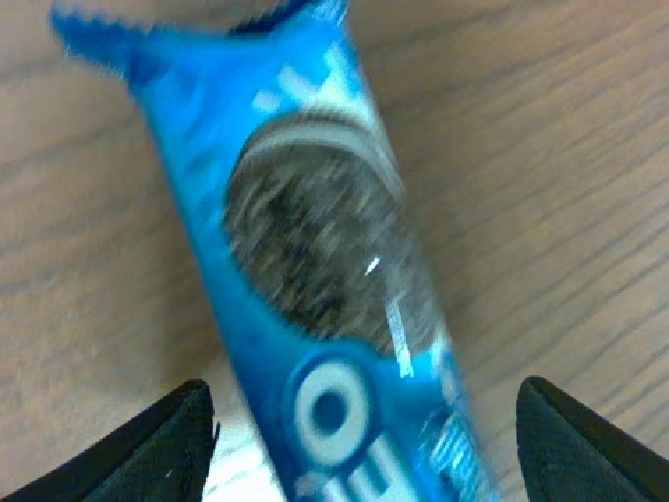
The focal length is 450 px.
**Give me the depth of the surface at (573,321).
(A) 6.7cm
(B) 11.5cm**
B

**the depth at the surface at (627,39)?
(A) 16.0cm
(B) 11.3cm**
B

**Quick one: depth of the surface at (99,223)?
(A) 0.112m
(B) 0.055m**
A

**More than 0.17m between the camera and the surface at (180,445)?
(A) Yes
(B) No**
B

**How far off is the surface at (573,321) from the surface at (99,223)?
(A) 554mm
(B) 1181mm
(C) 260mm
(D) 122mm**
D

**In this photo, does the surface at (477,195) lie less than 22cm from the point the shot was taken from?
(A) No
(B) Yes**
B

